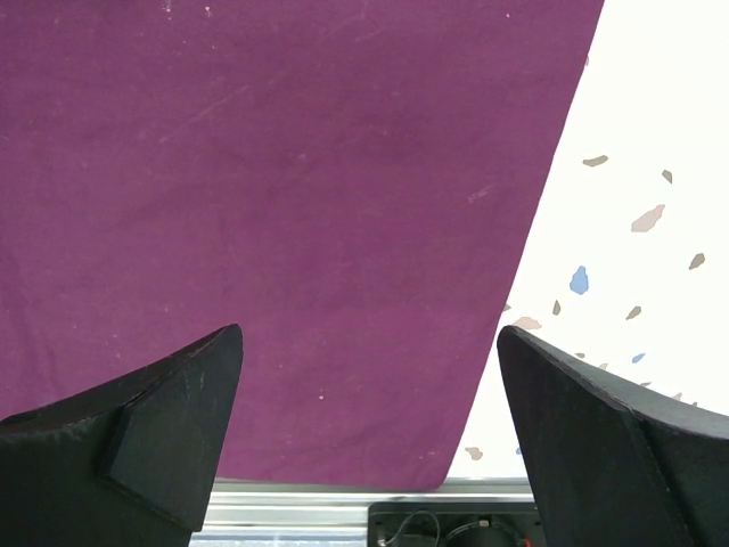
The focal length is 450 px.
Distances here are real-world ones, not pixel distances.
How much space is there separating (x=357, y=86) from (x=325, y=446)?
0.264m

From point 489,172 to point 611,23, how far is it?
91 millimetres

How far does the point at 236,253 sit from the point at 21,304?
150 mm

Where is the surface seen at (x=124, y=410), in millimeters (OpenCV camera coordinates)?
(-44, 23, 79)

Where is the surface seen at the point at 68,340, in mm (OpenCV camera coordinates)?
(-208, 41, 302)

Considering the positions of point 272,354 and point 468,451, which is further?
point 468,451

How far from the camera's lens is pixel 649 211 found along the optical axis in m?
0.266

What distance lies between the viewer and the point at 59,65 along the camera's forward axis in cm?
22.2

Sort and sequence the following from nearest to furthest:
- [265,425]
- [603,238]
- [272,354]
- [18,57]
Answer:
1. [18,57]
2. [603,238]
3. [272,354]
4. [265,425]

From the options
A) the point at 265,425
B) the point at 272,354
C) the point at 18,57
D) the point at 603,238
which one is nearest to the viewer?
the point at 18,57

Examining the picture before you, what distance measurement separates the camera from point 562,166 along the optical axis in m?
0.252

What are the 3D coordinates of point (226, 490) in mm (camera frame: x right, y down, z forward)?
(-127, 180, 381)

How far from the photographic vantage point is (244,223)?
265 millimetres

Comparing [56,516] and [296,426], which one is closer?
[56,516]

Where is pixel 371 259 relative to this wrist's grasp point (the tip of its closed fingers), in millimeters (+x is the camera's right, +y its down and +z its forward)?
(0, -31, 128)

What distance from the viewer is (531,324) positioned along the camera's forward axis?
304mm

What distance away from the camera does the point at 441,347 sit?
0.311m

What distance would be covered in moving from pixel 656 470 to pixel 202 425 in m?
0.099

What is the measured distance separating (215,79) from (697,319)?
339 millimetres

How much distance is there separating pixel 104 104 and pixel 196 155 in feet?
0.168

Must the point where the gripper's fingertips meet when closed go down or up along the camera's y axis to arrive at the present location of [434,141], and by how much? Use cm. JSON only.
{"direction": "up", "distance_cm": 9.4}

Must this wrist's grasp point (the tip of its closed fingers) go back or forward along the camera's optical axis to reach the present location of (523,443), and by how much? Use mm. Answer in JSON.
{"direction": "back", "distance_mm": 24}

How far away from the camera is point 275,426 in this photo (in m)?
0.344

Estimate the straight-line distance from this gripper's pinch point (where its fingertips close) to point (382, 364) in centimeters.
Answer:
17.2

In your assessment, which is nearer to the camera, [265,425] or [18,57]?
[18,57]

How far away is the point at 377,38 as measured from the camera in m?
0.220

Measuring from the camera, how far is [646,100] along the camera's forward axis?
0.236m
